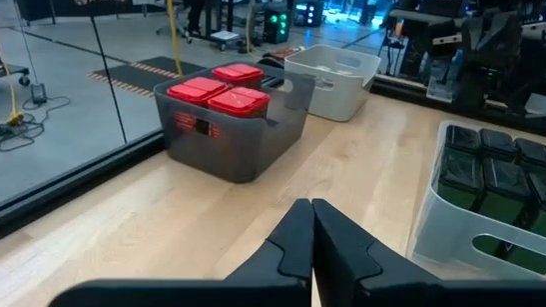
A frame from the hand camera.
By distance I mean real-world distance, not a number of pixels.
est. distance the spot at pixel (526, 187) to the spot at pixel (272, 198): 219mm
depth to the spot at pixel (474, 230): 231mm
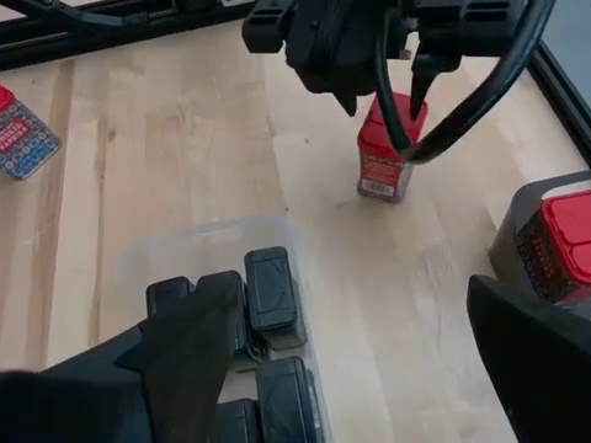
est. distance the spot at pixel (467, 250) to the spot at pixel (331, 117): 204mm
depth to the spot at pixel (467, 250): 354mm
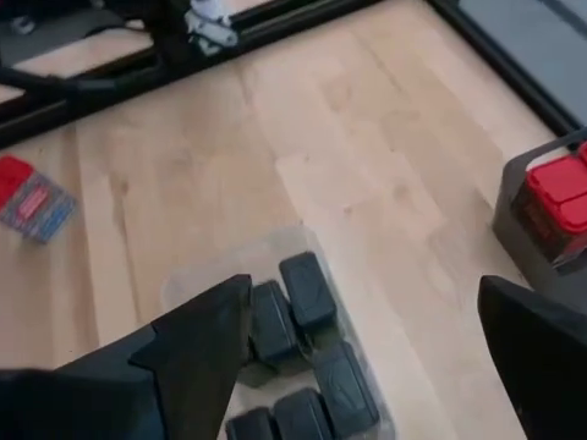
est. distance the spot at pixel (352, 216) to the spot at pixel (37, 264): 364mm
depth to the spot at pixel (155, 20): 524mm
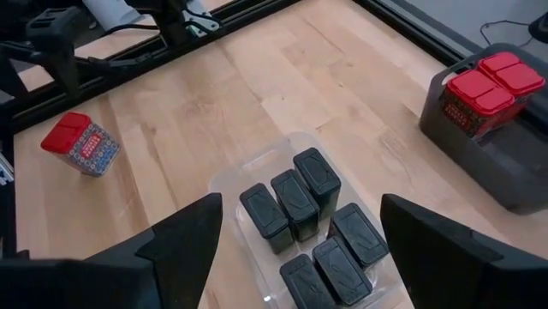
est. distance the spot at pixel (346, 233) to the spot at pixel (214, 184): 215mm
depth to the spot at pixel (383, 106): 441mm
